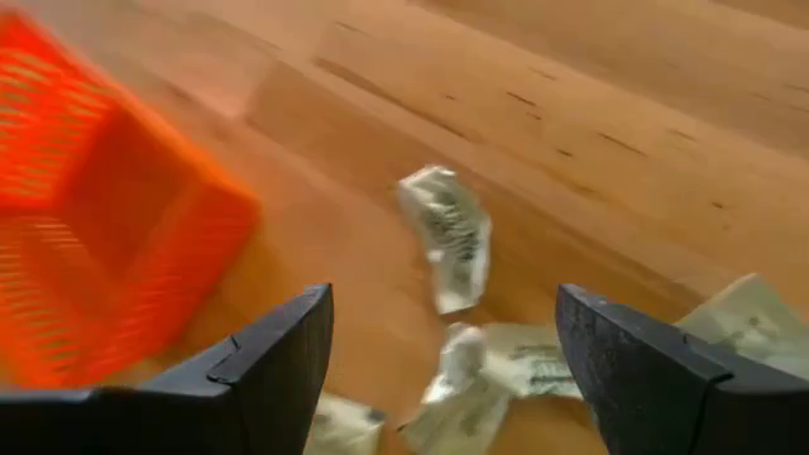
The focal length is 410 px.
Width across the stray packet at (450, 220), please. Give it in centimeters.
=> 3.0
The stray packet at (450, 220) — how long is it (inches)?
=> 2.4
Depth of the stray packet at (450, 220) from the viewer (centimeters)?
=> 17.6
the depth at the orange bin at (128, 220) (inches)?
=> 8.9
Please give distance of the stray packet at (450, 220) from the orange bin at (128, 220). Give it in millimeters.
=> 181
